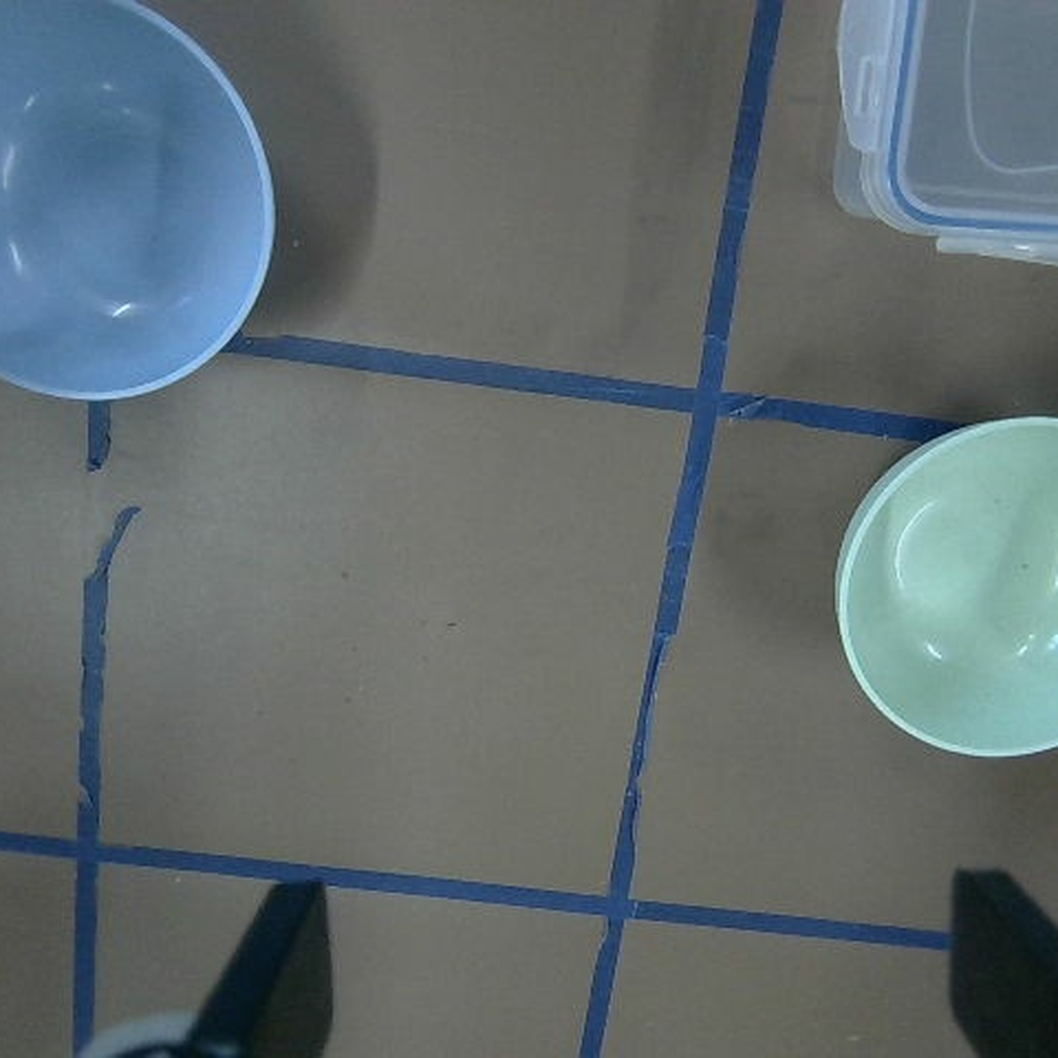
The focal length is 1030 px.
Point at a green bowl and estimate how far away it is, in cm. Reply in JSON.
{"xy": [1017, 563], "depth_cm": 43.8}
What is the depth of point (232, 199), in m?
0.384
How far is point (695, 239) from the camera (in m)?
0.409
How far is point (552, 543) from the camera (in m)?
0.439
